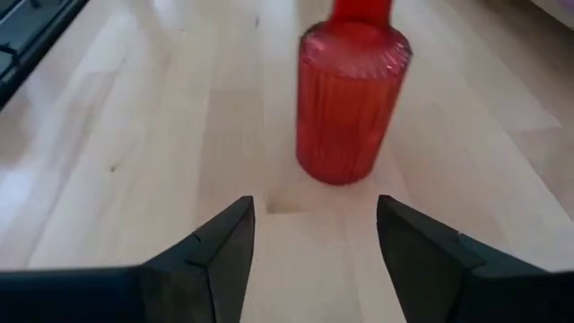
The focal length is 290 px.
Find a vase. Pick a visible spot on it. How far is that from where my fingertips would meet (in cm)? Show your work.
Where the fingertips would meet: pixel (317, 212), depth ≈ 10.9 cm
Vase: pixel (352, 99), depth ≈ 14.9 cm
Ahead = object depth − fingertip depth = 14.9 − 10.9 = 4.0 cm
Right of the fingertips ≈ 2.2 cm
Down from the fingertips ≈ -5.1 cm
Straight-line distance = √(ahead² + right² + down²) = √(4.0² + 2.2² + (-5.1)²) = 6.8 cm
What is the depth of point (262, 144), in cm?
22.2
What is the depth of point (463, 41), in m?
0.304
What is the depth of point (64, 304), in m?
0.036
